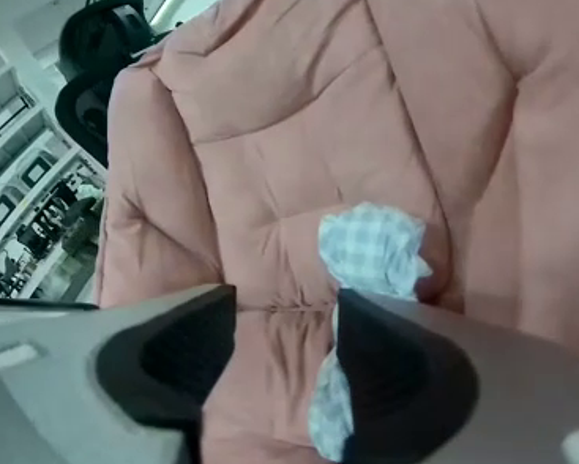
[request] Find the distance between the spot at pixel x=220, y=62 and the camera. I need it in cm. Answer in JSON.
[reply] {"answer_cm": 28.2}
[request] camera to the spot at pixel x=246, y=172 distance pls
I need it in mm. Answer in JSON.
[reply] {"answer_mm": 367}
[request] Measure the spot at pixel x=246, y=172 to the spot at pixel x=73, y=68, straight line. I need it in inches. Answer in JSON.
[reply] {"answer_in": 20.7}
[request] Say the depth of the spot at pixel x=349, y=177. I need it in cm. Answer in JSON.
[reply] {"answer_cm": 28.6}
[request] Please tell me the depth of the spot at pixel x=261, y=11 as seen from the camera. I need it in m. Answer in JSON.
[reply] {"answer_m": 0.220}
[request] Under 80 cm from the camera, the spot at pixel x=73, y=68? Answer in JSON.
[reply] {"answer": true}
